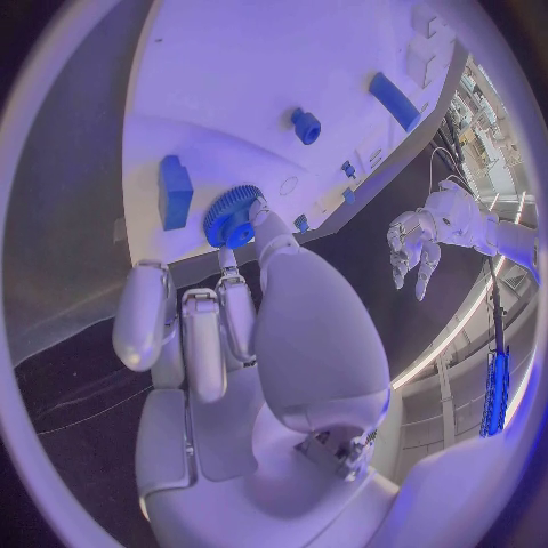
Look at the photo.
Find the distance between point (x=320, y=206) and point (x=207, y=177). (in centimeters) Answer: 22.8 cm
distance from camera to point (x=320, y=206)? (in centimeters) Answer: 26.3 cm
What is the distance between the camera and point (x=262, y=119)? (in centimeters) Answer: 6.1 cm
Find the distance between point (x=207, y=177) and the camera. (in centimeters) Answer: 8.5 cm
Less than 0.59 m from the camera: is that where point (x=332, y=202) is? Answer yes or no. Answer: yes
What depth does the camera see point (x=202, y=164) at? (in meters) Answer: 0.076 m
